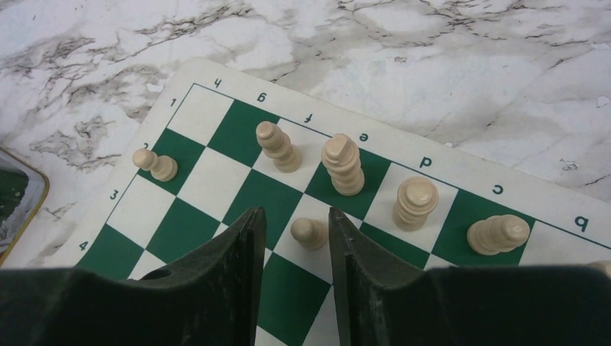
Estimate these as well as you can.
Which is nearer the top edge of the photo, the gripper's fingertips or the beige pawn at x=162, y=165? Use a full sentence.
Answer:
The beige pawn at x=162, y=165 is closer to the top edge than the gripper's fingertips.
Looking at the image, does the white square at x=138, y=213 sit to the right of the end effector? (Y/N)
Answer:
N
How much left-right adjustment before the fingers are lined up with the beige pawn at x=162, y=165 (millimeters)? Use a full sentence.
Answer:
The left/right gap between the gripper fingers and the beige pawn at x=162, y=165 measures 85mm left.
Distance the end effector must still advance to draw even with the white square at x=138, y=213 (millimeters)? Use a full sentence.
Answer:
The approach depth from the fingertips to the white square at x=138, y=213 is about 29mm.
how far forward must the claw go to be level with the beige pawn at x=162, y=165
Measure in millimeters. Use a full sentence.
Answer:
Only counting the approach direction, the beige pawn at x=162, y=165 is forward of the fingertip plane by 49mm.
